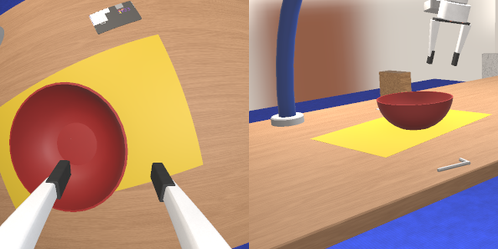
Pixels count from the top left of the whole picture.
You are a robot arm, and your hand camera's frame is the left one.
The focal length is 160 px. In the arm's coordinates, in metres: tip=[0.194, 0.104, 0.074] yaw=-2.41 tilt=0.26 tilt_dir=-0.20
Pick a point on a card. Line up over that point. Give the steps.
Card: pixel (115, 17)
Where the gripper would land: (122, 150)
Gap right in the image ≈ -0.020 m
Gap up in the image ≈ 0.235 m
Image right, in the arm's axes = (cos(yaw), sin(yaw)) = (cos(-2.41), sin(-2.41)) = (-0.744, -0.668)
Image up, in the arm's axes = (-sin(yaw), cos(yaw)) = (0.668, -0.744)
Move = gap right * image right + gap up * image up = -0.020 * (-0.744, -0.668) + 0.235 * (0.668, -0.744) = (0.172, -0.161) m
Goal = tip + move = (0.194, 0.104) + (0.172, -0.161) = (0.366, -0.057) m
Distance to move = sqrt(0.172^2 + (-0.161)^2) = 0.236 m
Lined up before the move (within 0.02 m)? 0.236 >= 0.02, so no
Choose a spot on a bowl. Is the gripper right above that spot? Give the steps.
Bowl: pixel (72, 137)
Where the gripper would land: (122, 150)
Gap right in the image ≈ -0.089 m
Gap up in the image ≈ 0.010 m
Image right, in the arm's axes = (cos(yaw), sin(yaw)) = (cos(-2.41), sin(-2.41)) = (-0.744, -0.668)
Image up, in the arm's axes = (-sin(yaw), cos(yaw)) = (0.668, -0.744)
Move = gap right * image right + gap up * image up = -0.089 * (-0.744, -0.668) + 0.010 * (0.668, -0.744) = (0.073, 0.052) m
Goal = tip + move = (0.194, 0.104) + (0.073, 0.052) = (0.267, 0.156) m
Distance to move = sqrt(0.073^2 + 0.052^2) = 0.090 m
Lined up (within 0.02 m)? 0.090 >= 0.02, so no
